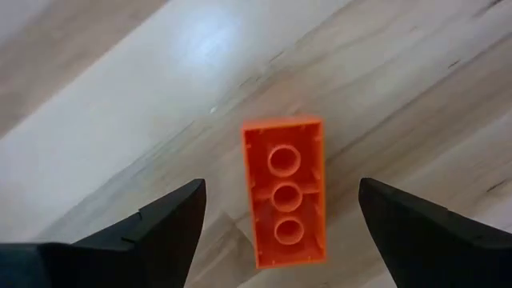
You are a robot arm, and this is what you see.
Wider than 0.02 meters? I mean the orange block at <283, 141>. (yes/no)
yes
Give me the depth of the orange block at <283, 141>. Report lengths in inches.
4.2 inches
